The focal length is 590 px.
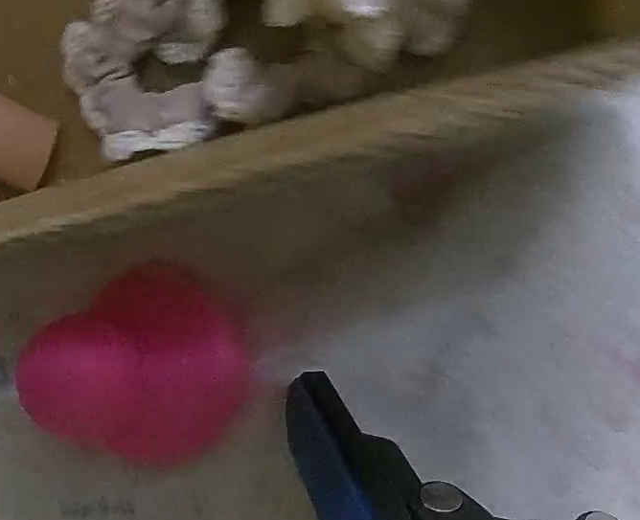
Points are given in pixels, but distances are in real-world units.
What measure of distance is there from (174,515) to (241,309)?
0.184 feet

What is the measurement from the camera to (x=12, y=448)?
0.149 metres

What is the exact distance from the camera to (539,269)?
0.121 metres

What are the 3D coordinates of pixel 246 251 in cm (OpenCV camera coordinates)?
(-1.8, -0.2, 14.3)

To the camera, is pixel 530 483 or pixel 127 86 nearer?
pixel 530 483

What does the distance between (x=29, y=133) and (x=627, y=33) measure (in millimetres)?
154

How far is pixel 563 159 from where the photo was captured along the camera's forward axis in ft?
0.408

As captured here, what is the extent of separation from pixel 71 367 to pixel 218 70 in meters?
0.075

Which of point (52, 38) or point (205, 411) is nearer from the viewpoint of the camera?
point (205, 411)

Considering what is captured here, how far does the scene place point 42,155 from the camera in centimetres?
15.2

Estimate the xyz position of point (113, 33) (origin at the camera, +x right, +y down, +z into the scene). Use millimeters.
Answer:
(-51, -59, 139)

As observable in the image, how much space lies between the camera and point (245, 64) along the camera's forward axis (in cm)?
13.1

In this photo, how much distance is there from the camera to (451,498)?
85 mm

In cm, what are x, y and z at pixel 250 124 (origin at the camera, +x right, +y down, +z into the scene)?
(-1.6, -3.2, 13.6)

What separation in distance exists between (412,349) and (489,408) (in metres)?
0.022

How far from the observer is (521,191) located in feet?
0.415

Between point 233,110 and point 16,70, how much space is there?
0.077m

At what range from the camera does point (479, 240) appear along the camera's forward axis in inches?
5.01

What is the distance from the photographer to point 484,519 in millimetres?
81

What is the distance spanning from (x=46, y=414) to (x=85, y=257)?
53mm
